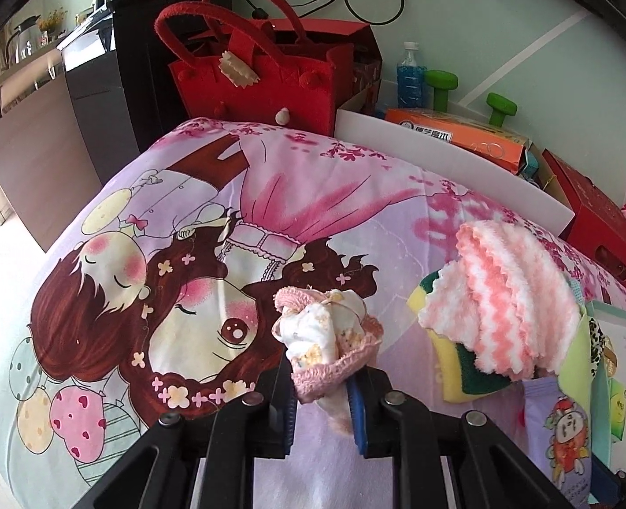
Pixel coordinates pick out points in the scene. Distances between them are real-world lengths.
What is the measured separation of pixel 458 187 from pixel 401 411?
325mm

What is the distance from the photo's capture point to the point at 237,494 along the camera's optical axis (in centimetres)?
3.8

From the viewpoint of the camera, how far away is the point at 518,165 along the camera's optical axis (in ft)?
0.905

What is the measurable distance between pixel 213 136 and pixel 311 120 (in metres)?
0.142

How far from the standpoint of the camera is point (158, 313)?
0.174m

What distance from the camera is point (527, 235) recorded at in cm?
14.3

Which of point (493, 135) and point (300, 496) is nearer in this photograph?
point (300, 496)

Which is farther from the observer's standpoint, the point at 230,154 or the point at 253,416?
the point at 230,154

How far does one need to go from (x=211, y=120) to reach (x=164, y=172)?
0.177 m

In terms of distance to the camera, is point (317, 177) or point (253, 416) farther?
point (317, 177)

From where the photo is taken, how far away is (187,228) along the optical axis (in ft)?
0.722

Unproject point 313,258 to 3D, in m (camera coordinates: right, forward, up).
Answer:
(0.000, 0.216, -0.004)

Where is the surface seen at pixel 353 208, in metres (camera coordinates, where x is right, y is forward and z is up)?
(0.039, 0.259, 0.045)

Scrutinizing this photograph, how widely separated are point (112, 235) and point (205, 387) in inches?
6.49

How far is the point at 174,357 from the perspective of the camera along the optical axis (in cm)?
15.5

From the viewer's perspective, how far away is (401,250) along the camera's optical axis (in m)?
0.228

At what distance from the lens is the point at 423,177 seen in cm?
31.1

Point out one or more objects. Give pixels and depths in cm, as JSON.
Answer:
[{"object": "cartoon bedsheet", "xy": [144, 248], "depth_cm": 20.1}, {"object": "white board", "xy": [452, 169], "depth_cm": 33.0}, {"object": "small pink-edged patterned cloth", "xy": [324, 328], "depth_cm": 8.9}, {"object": "fluffy cloth", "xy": [505, 301], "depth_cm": 12.7}, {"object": "red felt bag", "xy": [259, 72], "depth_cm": 32.3}]
